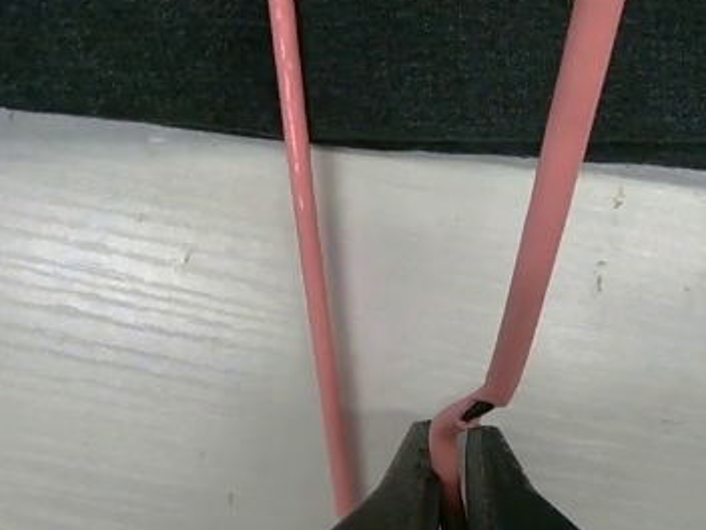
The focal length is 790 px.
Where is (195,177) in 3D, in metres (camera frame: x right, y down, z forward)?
(-0.028, -0.016, 0.151)

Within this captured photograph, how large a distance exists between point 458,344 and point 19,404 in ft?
0.277

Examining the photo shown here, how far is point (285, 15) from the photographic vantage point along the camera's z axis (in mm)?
136

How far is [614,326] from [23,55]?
115 millimetres

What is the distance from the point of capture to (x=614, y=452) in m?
0.149

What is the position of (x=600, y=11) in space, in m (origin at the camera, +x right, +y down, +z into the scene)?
(0.041, -0.042, 0.129)

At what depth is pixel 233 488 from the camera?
156 mm

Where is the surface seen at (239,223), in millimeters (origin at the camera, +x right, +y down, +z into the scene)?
(-20, -7, 151)

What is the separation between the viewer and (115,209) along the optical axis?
153 mm

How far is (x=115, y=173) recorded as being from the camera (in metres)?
0.152

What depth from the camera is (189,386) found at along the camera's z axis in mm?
155

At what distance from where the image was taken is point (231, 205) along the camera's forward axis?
151mm

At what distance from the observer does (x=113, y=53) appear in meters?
0.139

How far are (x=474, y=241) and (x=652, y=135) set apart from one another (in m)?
0.037

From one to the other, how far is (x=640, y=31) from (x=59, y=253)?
11.1 cm

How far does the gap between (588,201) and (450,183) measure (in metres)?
0.026

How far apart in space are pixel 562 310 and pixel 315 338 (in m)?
0.047

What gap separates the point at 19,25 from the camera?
0.140 meters
